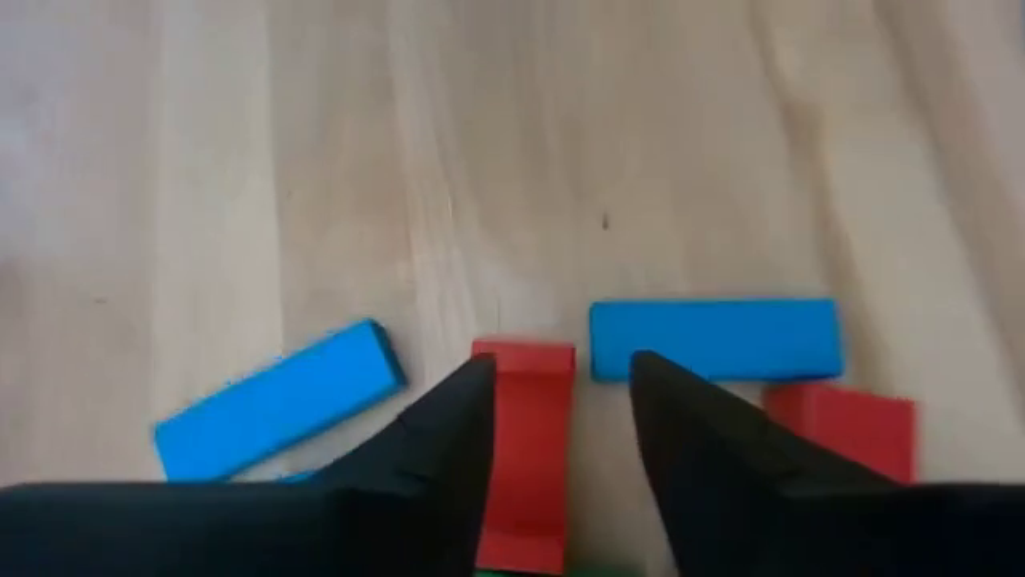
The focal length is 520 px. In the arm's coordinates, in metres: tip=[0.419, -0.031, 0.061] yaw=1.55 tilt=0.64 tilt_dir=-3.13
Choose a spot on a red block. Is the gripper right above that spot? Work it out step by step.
Red block: at (524, 441)
Going straight down, the gripper lands at: (555, 403)
Error right in the picture ≈ -0.009 m
Error up in the picture ≈ -0.011 m
Picture right, in the arm's axes = (cos(yaw), sin(yaw)) = (cos(1.55), sin(1.55)) = (0.021, 1.000)
Picture up, in the arm's axes = (-sin(yaw), cos(yaw)) = (-1.000, 0.021)
Move = error right × picture right + error up × picture up = -0.009 × (0.021, 1.000) + (-0.011) × (-1.000, 0.021) = (0.011, -0.009) m
Target = tip + move = (0.419, -0.031) + (0.011, -0.009) = (0.430, -0.040) m
Length of the move = √(0.011² + (-0.009)²) = 0.014 m
Lined up (within 0.02 m)? 0.014 < 0.02, so yes
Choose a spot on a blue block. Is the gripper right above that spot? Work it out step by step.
Blue block: at (715, 340)
Going straight down, the gripper lands at: (555, 403)
Error right in the picture ≈ 0.050 m
Error up in the picture ≈ 0.019 m
Picture right, in the arm's axes = (cos(yaw), sin(yaw)) = (cos(1.55), sin(1.55)) = (0.021, 1.000)
Picture up, in the arm's axes = (-sin(yaw), cos(yaw)) = (-1.000, 0.021)
Move = error right × picture right + error up × picture up = 0.050 × (0.021, 1.000) + 0.019 × (-1.000, 0.021) = (-0.018, 0.050) m
Target = tip + move = (0.419, -0.031) + (-0.018, 0.050) = (0.401, 0.019) m
Length of the move = √((-0.018)² + 0.050²) = 0.053 m
Lined up (within 0.02 m)? 0.053 ≥ 0.02, so no
